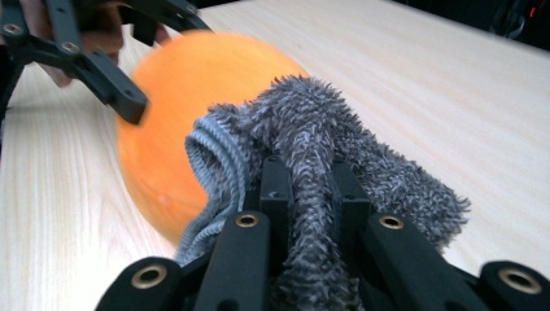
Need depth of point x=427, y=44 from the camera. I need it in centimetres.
37.5 cm
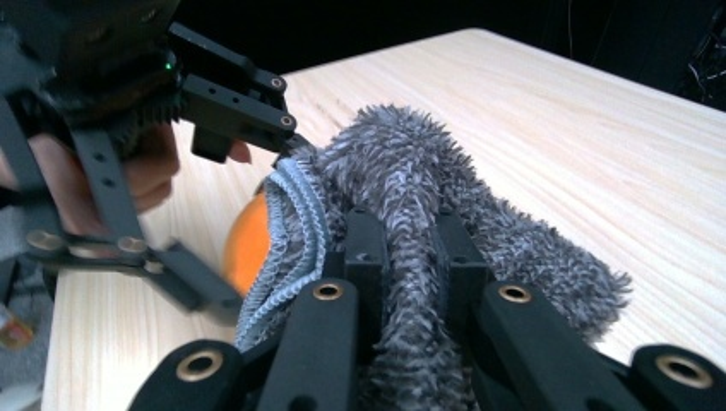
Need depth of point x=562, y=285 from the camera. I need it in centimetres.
9.5 cm
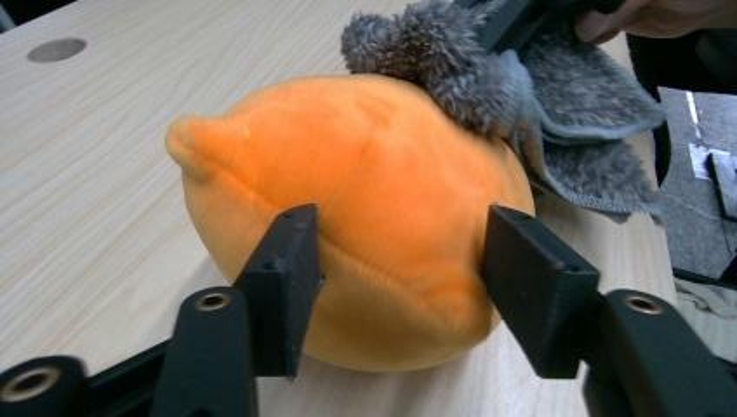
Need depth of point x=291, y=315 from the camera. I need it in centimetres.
7.1 cm
